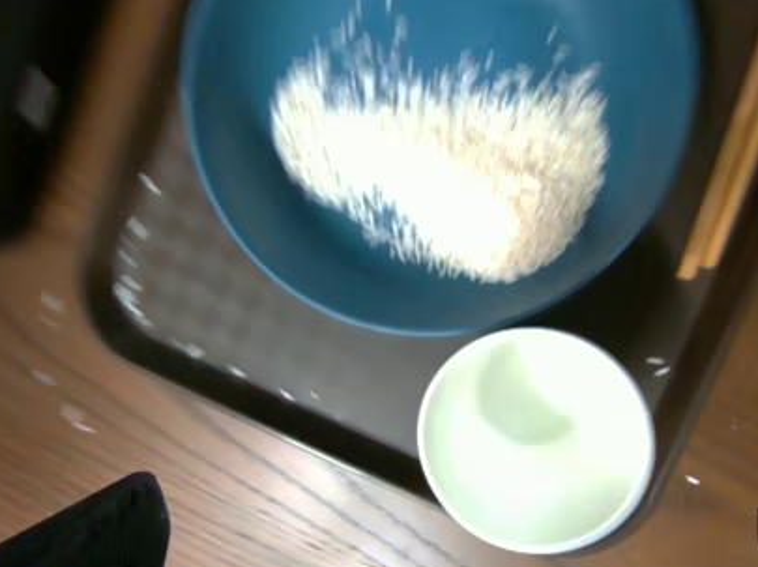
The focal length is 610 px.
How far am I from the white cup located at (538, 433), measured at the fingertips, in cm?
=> 18.5
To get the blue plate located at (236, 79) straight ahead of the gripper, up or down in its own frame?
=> up
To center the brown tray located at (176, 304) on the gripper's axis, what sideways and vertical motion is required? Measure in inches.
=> left 5.5, then down 2.2
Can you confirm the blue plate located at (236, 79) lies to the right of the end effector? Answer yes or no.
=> no
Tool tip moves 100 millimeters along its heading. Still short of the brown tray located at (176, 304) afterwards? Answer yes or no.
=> yes
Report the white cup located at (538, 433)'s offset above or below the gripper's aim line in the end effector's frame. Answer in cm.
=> down 9.7
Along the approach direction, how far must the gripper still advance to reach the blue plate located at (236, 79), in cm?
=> 21.5
